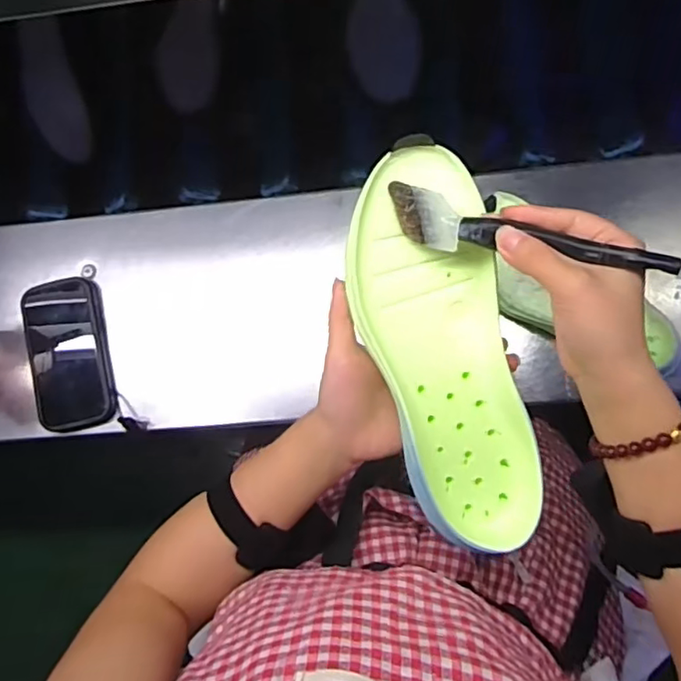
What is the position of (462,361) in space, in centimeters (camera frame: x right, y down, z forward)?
(8.3, 1.4, 40.7)

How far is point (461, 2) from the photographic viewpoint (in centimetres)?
68.8

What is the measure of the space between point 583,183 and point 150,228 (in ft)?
1.509

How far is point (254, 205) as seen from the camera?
0.648 metres

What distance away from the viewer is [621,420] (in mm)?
347

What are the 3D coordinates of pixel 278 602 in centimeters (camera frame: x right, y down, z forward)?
(-3.6, 15.2, 35.0)

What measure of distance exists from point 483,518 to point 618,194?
0.378 meters

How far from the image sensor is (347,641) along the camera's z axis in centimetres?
29.7

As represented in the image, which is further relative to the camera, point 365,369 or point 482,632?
point 365,369

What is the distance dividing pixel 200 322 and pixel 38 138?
1.023 feet

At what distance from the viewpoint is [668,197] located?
59.3cm

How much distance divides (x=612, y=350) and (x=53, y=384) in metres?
0.554

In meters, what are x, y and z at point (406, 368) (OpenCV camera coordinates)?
(0.044, 0.019, 0.406)

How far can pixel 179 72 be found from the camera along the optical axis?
637 millimetres

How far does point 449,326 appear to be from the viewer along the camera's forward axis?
1.337 feet

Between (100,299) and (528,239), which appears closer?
(528,239)

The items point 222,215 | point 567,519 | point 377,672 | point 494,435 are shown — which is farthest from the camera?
point 222,215

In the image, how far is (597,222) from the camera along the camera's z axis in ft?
1.140

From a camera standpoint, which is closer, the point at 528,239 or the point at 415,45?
the point at 528,239

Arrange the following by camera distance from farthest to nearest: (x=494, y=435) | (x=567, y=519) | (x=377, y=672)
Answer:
(x=567, y=519), (x=494, y=435), (x=377, y=672)

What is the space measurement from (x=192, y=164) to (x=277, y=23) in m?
0.193

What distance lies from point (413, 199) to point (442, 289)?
65 millimetres

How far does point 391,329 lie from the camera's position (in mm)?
404
